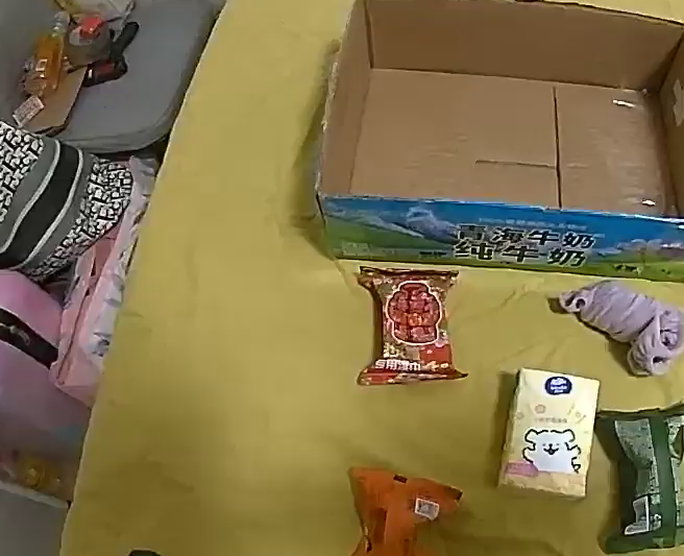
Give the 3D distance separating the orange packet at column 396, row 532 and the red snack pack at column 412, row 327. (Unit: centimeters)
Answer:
16.7 centimeters.
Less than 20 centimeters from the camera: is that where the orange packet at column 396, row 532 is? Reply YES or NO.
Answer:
NO.
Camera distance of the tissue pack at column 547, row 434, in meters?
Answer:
0.439 meters.
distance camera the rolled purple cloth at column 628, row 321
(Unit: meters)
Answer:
0.478 meters.
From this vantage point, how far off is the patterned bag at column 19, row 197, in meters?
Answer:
0.946 meters.
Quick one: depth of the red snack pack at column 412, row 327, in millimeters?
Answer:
515 millimeters.
